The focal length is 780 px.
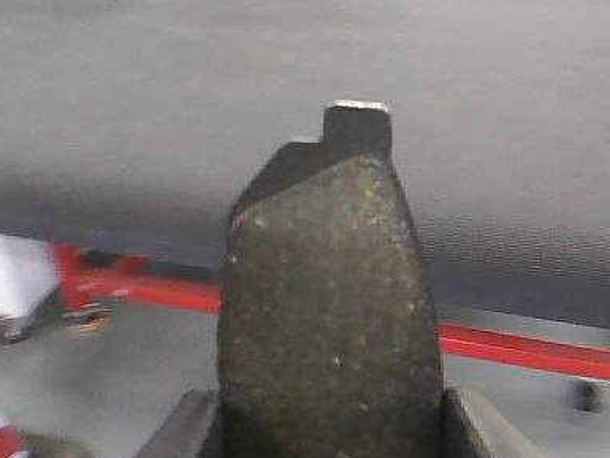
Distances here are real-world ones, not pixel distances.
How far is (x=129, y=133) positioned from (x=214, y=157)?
105 millimetres

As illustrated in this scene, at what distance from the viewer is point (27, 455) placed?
1.375 metres

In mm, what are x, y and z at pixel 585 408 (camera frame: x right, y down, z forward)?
(544, 348, 1499)

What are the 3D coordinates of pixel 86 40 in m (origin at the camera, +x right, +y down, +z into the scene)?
(-0.271, -0.234, 0.996)

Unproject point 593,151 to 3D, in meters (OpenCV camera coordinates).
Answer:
(0.256, -0.069, 0.693)

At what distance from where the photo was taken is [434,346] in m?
0.121

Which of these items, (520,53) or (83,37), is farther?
(83,37)

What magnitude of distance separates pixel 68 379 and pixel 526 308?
1.262 metres

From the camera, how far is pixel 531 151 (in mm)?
700

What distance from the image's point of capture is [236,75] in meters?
0.881

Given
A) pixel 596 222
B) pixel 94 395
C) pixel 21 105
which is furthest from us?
pixel 94 395

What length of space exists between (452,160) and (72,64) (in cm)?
48.7

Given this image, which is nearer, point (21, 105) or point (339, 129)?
point (339, 129)

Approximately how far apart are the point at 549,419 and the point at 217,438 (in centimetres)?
150.3

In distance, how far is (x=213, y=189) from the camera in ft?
2.279

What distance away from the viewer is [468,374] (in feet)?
5.273

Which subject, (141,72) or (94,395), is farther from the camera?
(94,395)

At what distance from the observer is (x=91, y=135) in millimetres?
782

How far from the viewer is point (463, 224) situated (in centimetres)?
62.8

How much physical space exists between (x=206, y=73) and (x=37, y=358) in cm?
105.5

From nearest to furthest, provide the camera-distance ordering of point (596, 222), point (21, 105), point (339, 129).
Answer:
point (339, 129) < point (596, 222) < point (21, 105)

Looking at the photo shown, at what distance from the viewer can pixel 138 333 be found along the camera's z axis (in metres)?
1.760

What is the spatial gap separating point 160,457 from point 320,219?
43 millimetres
